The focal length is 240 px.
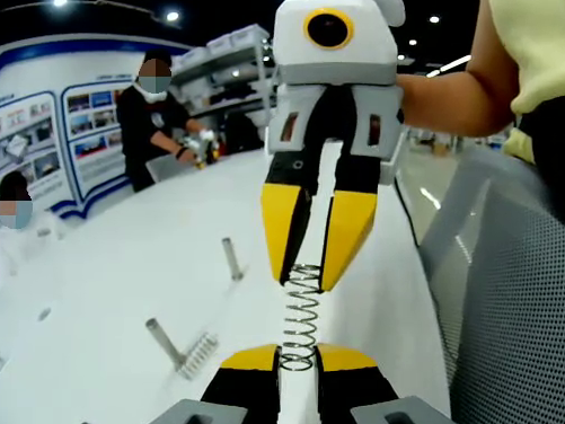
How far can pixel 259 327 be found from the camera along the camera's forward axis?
0.721 feet

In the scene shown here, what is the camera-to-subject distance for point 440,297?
0.751ft

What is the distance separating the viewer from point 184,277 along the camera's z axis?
0.322 metres

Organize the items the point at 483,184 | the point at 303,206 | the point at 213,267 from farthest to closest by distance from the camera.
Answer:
the point at 213,267
the point at 483,184
the point at 303,206

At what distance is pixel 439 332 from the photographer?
168 mm

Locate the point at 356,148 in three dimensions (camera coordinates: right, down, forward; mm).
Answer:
(38, -34, 117)

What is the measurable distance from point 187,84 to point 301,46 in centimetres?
336.9

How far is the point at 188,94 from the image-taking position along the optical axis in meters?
2.808

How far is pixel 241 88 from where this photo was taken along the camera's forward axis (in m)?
2.066

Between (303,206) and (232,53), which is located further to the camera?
(232,53)

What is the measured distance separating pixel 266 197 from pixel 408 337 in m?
0.180

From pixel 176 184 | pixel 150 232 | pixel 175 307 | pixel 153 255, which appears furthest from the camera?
pixel 176 184

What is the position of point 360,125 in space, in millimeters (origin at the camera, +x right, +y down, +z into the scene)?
(43, -50, 124)

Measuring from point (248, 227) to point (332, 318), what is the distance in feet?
0.903

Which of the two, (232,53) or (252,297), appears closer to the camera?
(252,297)

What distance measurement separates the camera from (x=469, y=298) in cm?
17.6

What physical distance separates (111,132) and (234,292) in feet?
8.205

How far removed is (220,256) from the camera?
36.5 centimetres

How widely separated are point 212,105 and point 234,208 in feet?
6.475

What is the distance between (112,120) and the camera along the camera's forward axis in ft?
6.124

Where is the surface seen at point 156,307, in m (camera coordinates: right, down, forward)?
(-0.168, 0.121, 0.264)

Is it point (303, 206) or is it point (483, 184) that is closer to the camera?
point (303, 206)

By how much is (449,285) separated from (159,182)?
1.413 metres
